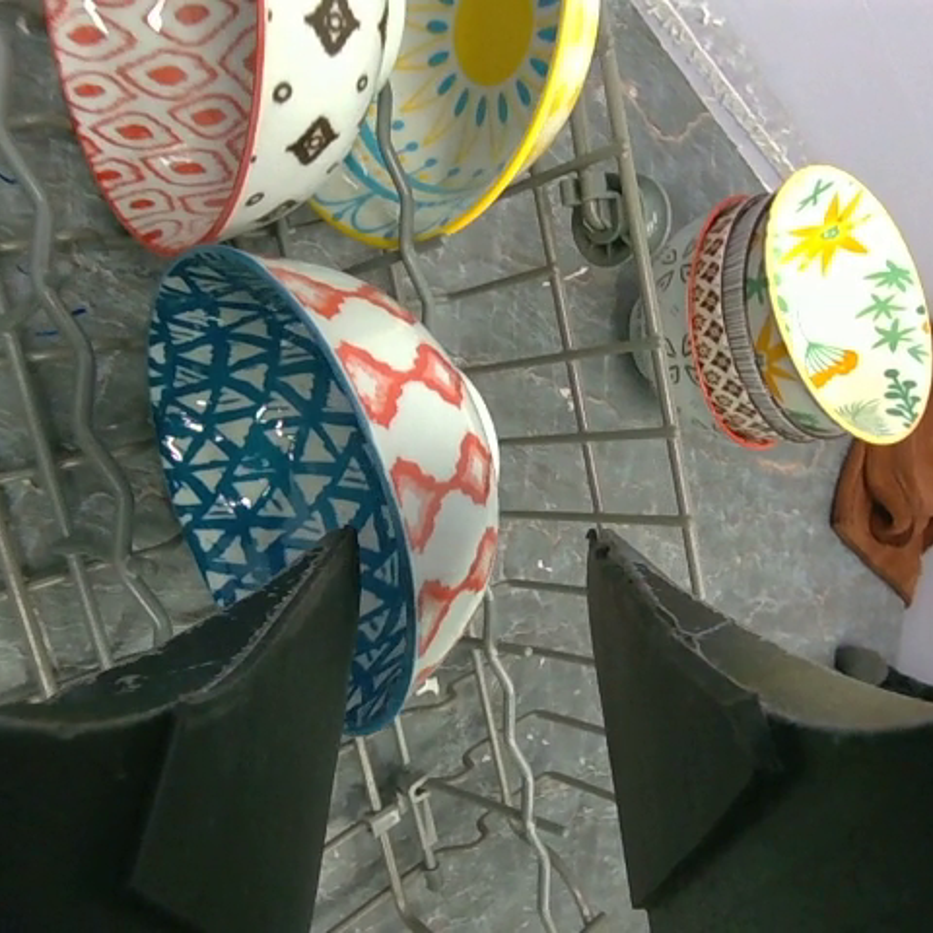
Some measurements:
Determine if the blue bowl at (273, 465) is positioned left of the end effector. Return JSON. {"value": true}
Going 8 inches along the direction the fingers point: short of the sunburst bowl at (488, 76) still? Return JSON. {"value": false}
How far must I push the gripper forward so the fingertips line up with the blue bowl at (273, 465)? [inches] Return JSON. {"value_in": 2.5}
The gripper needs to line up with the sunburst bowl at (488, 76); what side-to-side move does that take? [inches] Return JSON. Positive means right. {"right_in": 0.2}
